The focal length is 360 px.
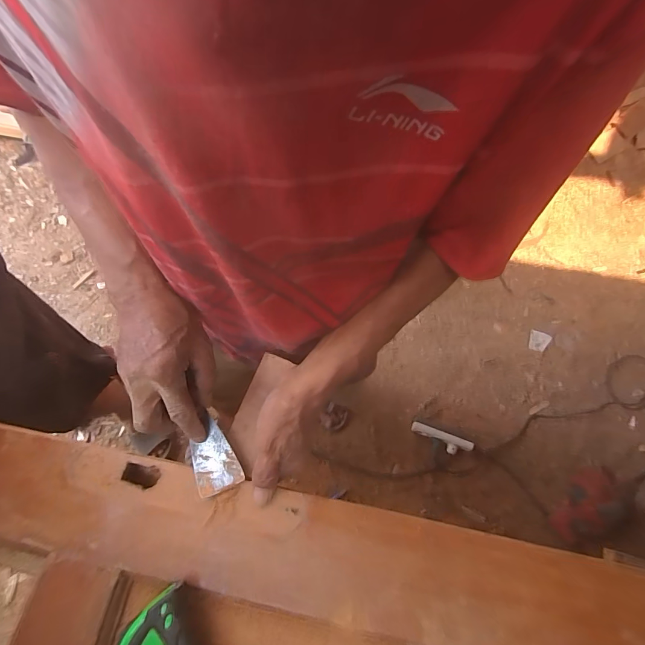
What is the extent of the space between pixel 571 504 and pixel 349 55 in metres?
1.282

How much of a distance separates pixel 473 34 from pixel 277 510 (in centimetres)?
39.1

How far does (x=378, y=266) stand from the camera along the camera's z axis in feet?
1.044

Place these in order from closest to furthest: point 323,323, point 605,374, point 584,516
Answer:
point 323,323 → point 584,516 → point 605,374

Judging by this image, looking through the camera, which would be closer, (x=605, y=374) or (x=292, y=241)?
(x=292, y=241)

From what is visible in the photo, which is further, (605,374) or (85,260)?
(85,260)

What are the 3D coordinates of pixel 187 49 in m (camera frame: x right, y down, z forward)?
(-0.054, -0.111, 0.143)

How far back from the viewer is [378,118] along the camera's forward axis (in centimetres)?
17.5

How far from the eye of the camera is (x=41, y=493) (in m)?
0.374

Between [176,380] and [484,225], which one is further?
[176,380]

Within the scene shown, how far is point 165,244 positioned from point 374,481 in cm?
107.0

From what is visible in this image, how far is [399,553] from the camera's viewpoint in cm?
34.9

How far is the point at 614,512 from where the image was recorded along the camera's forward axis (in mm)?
988

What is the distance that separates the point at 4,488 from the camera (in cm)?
37.3

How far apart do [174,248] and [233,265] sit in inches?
2.10

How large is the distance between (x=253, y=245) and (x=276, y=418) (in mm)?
176

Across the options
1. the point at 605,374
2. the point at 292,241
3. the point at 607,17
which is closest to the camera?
the point at 607,17

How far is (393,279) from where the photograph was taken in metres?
0.344

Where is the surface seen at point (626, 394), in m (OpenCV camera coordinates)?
(1.032, 0.241, 1.226)

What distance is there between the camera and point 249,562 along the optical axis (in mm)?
348

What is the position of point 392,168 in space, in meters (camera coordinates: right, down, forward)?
(0.040, -0.088, 0.202)

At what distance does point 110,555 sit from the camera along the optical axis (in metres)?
0.350

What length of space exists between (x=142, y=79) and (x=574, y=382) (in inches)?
56.96
